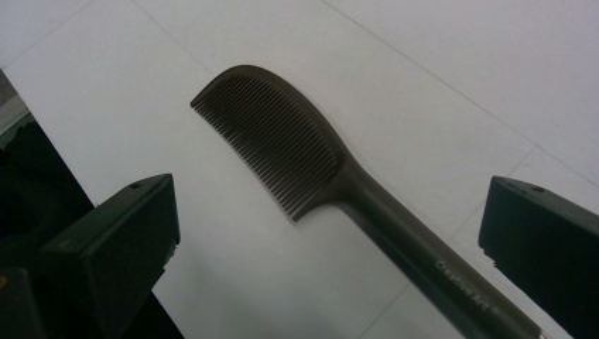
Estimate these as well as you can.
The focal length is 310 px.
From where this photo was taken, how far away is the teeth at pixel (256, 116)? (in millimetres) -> ~184mm
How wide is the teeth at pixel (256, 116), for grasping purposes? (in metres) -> ~0.045m
